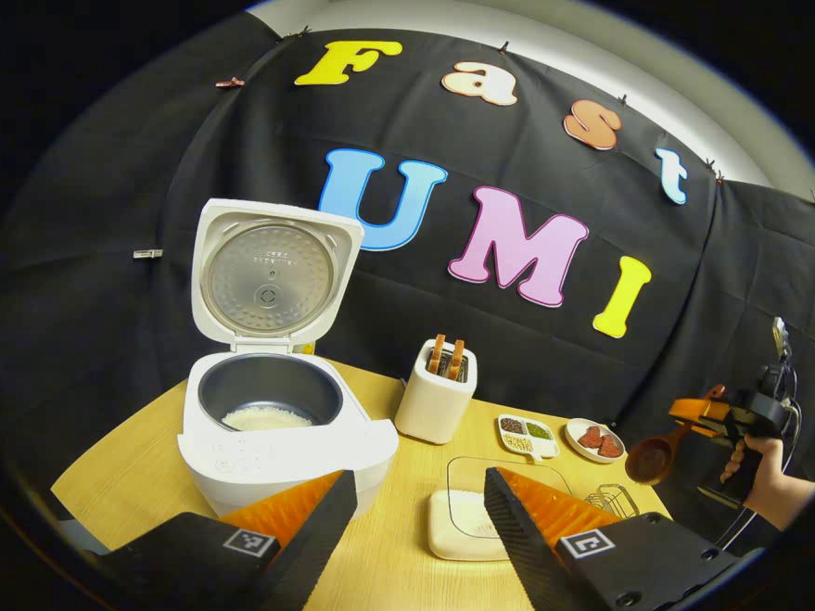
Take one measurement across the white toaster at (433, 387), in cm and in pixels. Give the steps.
True size ≈ 11.9 cm
Endpoints: (408, 378), (469, 401)
Size in pixels = √((469 - 408)² + (401 - 378)²) = 65 px
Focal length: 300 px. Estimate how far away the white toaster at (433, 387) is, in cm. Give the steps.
Distance from the camera = focal length × true size / size in pixels = 300 × 11.9 / 65 = 54.9 cm
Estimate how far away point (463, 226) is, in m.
0.699
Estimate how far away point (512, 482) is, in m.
0.123
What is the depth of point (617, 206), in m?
0.650
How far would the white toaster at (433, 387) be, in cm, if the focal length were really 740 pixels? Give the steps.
Distance from the camera = focal length × true size / size in pixels = 740 × 11.9 / 65 = 135.5 cm
